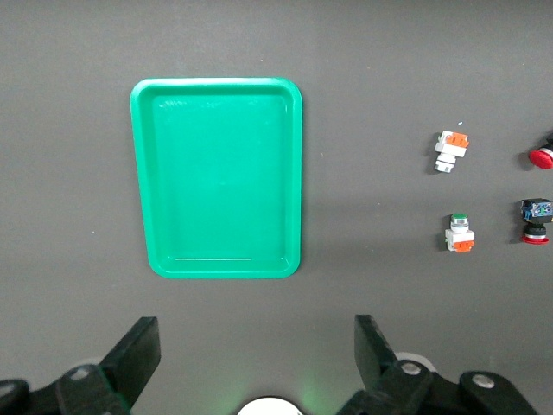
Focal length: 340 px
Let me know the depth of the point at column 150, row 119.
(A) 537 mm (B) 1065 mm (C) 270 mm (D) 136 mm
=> A
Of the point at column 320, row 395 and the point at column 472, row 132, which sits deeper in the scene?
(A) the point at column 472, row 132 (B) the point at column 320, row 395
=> B
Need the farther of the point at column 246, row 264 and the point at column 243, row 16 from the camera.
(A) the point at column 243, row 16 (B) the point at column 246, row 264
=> B
